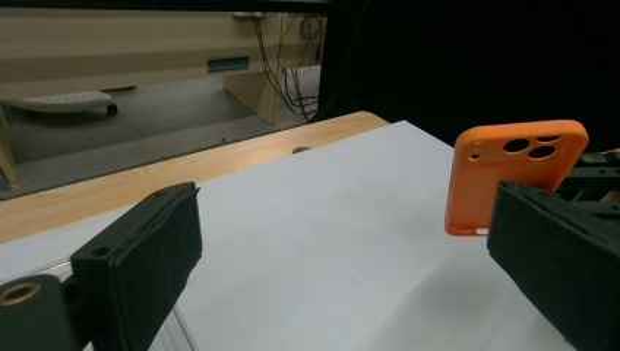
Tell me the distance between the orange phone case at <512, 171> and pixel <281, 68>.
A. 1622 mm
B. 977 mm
A

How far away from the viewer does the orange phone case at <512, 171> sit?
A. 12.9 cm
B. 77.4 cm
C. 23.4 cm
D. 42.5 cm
C

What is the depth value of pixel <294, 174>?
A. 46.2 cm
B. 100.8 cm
A

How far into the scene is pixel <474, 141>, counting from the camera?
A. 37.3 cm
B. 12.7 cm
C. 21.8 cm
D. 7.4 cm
C

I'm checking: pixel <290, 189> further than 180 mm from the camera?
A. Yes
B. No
A

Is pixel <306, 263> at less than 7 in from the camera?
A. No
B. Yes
A

